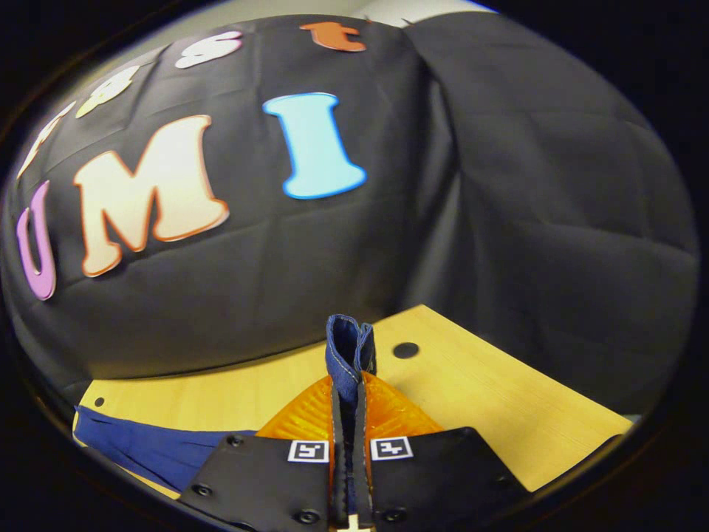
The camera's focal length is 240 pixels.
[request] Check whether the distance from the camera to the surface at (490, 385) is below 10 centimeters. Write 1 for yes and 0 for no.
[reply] 0
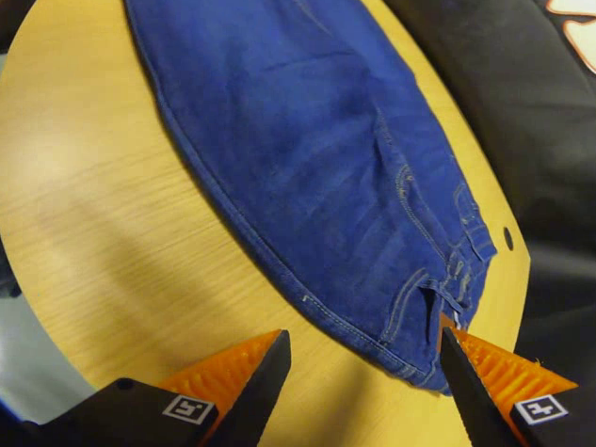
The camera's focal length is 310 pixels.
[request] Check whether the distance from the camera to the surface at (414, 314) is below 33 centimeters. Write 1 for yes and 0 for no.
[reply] 1
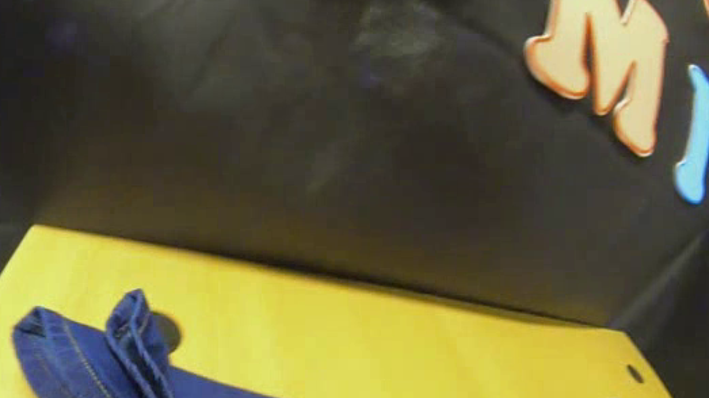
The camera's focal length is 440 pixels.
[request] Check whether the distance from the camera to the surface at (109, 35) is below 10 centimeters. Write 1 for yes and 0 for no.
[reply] 0
